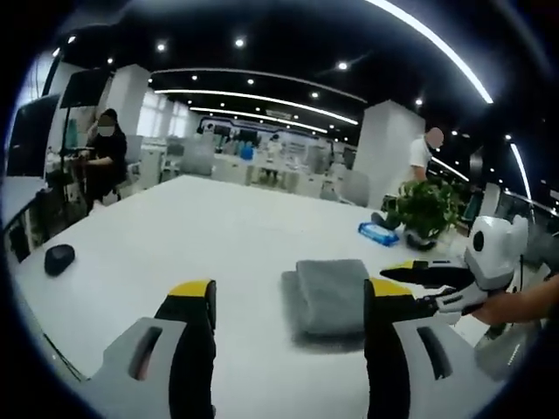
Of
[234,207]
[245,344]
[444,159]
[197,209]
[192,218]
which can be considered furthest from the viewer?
[444,159]

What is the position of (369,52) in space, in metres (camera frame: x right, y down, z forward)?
(1.276, -2.324, 1.983)

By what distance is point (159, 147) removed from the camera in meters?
2.50

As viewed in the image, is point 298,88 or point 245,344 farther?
point 298,88

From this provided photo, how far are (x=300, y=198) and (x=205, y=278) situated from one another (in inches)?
34.91

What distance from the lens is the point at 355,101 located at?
13.408 ft

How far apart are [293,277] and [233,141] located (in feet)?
17.67

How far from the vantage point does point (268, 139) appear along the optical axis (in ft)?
16.87

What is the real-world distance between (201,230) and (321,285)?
1.165 feet

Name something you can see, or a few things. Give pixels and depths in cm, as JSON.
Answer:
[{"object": "potted plant", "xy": [427, 209], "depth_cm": 59.8}, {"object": "grey towel", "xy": [327, 296], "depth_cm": 26.7}, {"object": "white desk", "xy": [201, 236], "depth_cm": 44.2}, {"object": "blue packet", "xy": [377, 233], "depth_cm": 67.9}]

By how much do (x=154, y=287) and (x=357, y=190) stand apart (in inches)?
92.18

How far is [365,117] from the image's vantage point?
383.4cm

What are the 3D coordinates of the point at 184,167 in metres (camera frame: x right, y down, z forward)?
(-1.350, -0.449, 2.143)

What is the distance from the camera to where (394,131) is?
2896mm

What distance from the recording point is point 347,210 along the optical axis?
3.552 feet

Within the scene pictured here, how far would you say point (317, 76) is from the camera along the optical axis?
10.420ft

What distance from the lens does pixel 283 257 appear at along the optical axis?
445 millimetres

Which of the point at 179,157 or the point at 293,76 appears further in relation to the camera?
the point at 293,76
